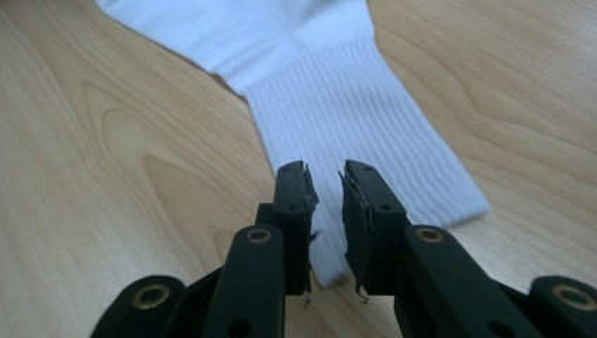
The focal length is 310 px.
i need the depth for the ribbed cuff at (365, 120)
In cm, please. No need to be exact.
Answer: 14 cm
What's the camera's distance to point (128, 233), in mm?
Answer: 142 mm
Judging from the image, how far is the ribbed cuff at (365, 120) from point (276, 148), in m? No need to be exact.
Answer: 0.04 m
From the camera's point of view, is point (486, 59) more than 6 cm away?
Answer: yes
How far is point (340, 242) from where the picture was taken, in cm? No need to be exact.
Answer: 10 cm
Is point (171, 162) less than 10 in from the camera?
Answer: yes
